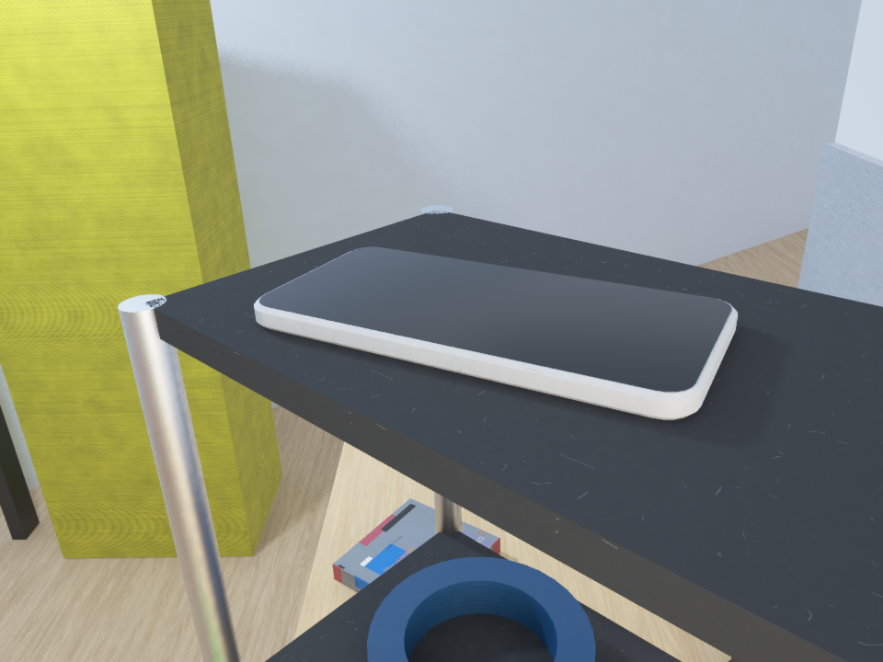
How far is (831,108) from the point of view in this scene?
4.44m

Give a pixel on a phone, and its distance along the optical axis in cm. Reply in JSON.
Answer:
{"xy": [514, 326], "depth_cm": 22.7}

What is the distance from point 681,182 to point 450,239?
381.6 centimetres

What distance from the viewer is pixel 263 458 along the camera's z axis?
7.335ft

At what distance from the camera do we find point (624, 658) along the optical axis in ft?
1.23

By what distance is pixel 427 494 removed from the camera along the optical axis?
0.86 meters

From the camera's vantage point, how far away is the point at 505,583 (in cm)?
39.2

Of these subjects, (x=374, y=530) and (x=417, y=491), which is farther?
(x=417, y=491)

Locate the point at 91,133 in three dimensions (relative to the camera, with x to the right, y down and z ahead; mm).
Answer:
(-775, -437, 1608)

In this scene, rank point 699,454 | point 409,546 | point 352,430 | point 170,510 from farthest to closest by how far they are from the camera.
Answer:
point 409,546 → point 170,510 → point 352,430 → point 699,454

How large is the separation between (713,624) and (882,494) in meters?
0.05

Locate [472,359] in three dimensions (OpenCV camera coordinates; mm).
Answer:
(9, 8, 211)

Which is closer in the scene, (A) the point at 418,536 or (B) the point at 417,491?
(A) the point at 418,536

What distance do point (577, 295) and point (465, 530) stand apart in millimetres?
568

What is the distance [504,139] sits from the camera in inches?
121.76

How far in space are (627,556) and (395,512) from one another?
678 millimetres

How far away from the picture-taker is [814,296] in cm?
26.2

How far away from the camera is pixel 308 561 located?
2085 mm
